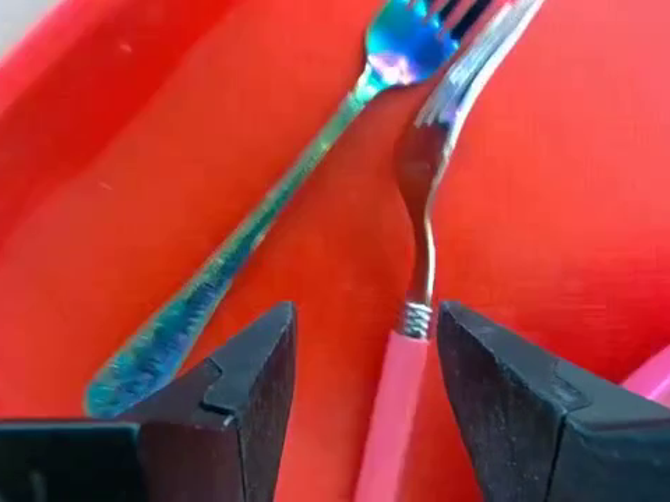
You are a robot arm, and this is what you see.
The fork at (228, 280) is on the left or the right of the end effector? Left
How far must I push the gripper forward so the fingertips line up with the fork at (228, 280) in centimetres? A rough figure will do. 2 cm
